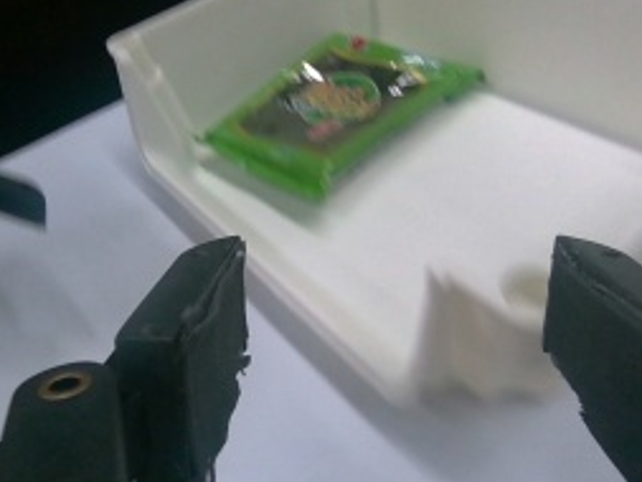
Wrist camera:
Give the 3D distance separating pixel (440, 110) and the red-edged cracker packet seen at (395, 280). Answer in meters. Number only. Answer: Not in the image
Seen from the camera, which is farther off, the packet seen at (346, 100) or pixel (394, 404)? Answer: packet seen at (346, 100)
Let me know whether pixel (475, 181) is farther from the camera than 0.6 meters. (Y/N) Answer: N
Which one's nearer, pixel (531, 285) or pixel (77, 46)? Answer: pixel (531, 285)
